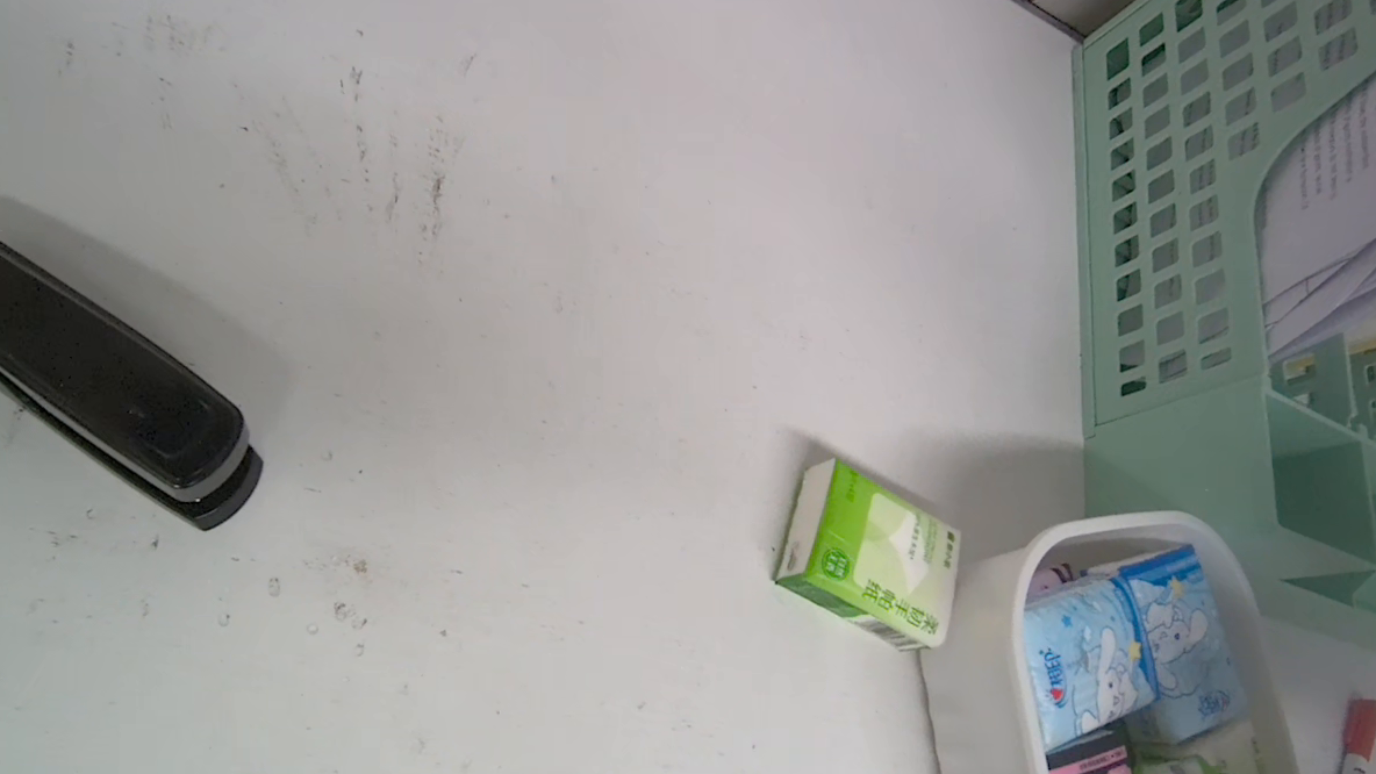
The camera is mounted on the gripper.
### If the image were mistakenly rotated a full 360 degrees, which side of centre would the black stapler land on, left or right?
left

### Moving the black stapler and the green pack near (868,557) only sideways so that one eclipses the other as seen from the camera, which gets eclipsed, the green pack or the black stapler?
the green pack

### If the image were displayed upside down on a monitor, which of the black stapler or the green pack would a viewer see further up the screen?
the green pack

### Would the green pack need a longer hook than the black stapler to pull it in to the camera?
yes

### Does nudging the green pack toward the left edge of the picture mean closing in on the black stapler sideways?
yes

